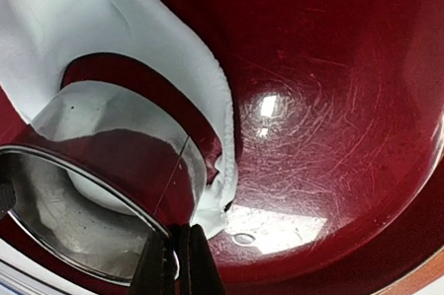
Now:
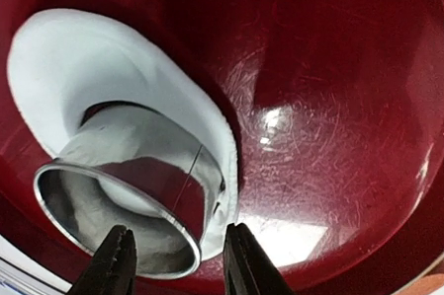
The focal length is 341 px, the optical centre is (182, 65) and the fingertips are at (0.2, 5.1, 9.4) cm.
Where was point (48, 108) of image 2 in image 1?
[24, 68]
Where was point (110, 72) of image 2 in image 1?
[90, 19]
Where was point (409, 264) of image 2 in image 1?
[431, 234]
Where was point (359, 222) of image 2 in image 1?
[374, 188]
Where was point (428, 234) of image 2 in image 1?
out of view
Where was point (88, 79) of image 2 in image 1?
[66, 29]
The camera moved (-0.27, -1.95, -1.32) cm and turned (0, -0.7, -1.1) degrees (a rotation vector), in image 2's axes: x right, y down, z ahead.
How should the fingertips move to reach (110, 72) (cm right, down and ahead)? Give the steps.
Same point in image 1: (90, 19)
Lens distortion: small
Corrected for the turn = (90, 19) rotated by (0, 0.7, 1.1) degrees = (95, 17)
Shift in y = 17 - 72 = -55 px
Pixels from centre = 17 - 65 = -48 px
Depth = (focal length · move down - pixels from centre · move ahead) / shift = (341 · (-1.95) - (-48) · (-1.32)) / (-55) = (-664.95 - 63.36) / (-55) = -728.31 / (-55) = 13.2 cm
Right of the camera = (x - centre x) · depth / focal length = (110 - 182) · 13.2 / 341 = -2.8 cm
Down from the camera = (y - centre y) · depth / focal length = (72 - 65) · 13.2 / 341 = 0.3 cm
Offset = (right, down, depth) - fingertips = (-2.8, 0.3, 13.2) - (0.2, 5.1, 9.4) = (-3.0, -4.8, 3.8) cm
Between the fingers? no
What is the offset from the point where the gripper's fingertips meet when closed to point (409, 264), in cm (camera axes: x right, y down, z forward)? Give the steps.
Same point in image 1: (431, 234)
Lens distortion: too large to triangulate
Depth by eye ≈ 10.4 cm
Right of the camera ≈ 9.5 cm
Down from the camera ≈ 8.4 cm
Offset = (right, down, depth) - fingertips = (9.5, 8.4, 10.4) - (0.2, 5.1, 9.4) = (9.3, 3.3, 1.0) cm
Between the fingers? no
